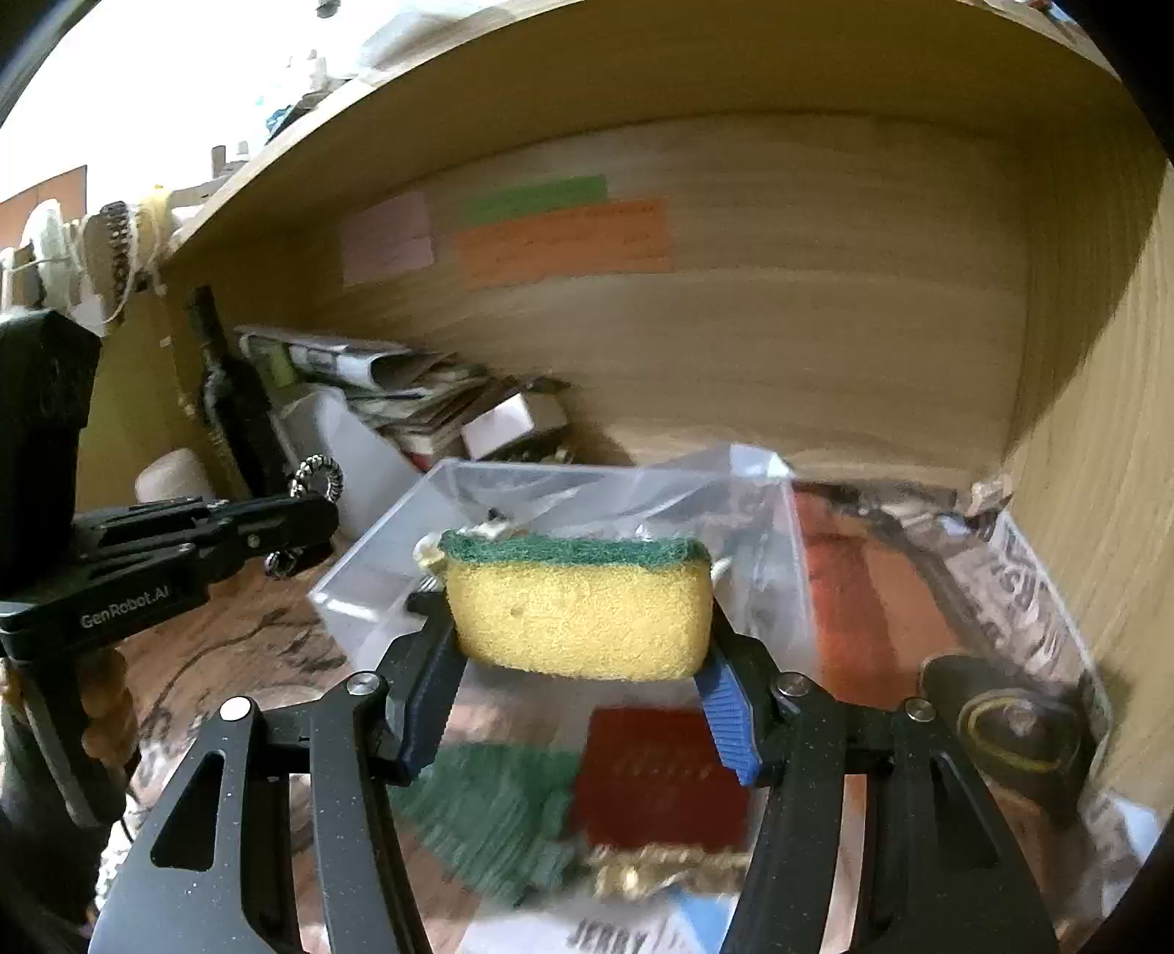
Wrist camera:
- open gripper how much for the sponge @ (540, 604), in mm? Leave out the unit.
= 27
- Order the dark wine bottle and the sponge @ (540, 604) by distance to the camera: which is closest?
= sponge
